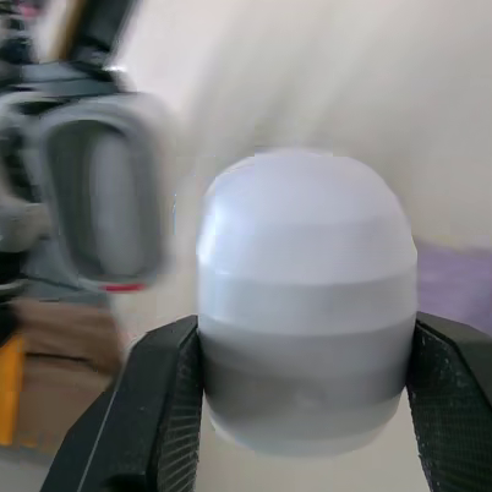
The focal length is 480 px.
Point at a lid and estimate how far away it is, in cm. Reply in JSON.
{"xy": [304, 318], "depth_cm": 8.0}
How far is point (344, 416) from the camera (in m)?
0.09
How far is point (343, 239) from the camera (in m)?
0.08
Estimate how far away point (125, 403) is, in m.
0.07
